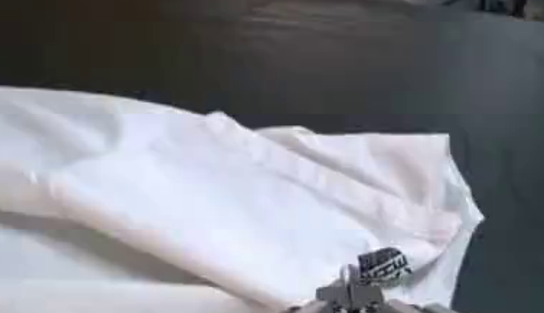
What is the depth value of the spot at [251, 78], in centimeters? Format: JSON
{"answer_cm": 39.8}
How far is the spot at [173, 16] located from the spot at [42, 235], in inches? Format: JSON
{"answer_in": 11.4}
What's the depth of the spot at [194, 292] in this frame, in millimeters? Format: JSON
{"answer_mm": 235}
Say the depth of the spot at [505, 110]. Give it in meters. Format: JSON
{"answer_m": 0.357}
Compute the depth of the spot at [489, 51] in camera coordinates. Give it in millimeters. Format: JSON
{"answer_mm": 432}
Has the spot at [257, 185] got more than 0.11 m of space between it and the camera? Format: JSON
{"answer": true}
